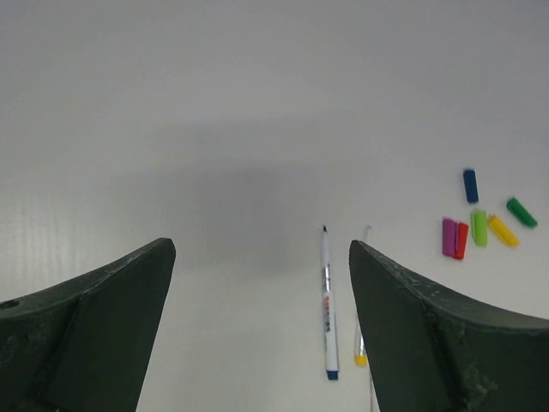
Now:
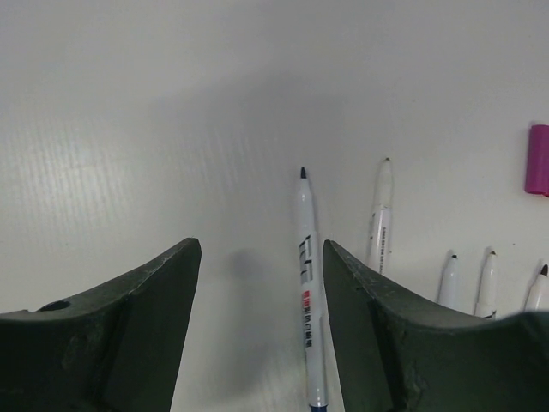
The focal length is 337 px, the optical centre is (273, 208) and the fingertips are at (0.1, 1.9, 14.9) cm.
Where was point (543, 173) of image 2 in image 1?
[452, 245]
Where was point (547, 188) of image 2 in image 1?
[455, 253]
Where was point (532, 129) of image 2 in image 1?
[443, 221]
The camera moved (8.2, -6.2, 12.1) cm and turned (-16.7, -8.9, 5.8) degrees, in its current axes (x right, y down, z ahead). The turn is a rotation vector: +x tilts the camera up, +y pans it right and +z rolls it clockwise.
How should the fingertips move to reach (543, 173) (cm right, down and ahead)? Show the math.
In image 1: (452, 245)
Lens distortion: small
Without the rotation = (452, 245) rotated by (16.7, 8.9, -5.8) degrees = (528, 121)
Disparity in y = 121 - 173 = -52 px
Pixels from centre = 121 - 208 = -87 px
Depth = (focal length * move down - pixels from centre * move ahead) / disparity = (337 * (-6.2) - (-87) * 12.1) / (-52) = (-2089.4 - (-1052.7)) / (-52) = -1036.7 / (-52) = 19.9 cm
Right of the camera ~ 16.2 cm
Down from the camera ~ -2.1 cm
Offset = (right, down, depth) - fingertips = (16.2, -2.1, 19.9) - (0.1, 1.9, 14.9) = (16.1, -4.0, 5.0) cm
Between the fingers? no
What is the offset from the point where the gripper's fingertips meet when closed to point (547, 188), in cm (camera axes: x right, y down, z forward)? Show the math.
In image 1: (455, 253)
Lens distortion: small
Without the rotation = (455, 253) rotated by (16.7, 8.9, -5.8) degrees = (531, 130)
Disparity in y = 130 - 188 = -58 px
Pixels from centre = 130 - 208 = -78 px
Depth = (focal length * move down - pixels from centre * move ahead) / disparity = (337 * (-6.2) - (-78) * 12.1) / (-58) = (-2089.4 - (-943.8)) / (-58) = -1145.6 / (-58) = 19.8 cm
Right of the camera ~ 16.4 cm
Down from the camera ~ -1.2 cm
Offset = (right, down, depth) - fingertips = (16.4, -1.2, 19.8) - (0.1, 1.9, 14.9) = (16.3, -3.1, 4.9) cm
Between the fingers? no
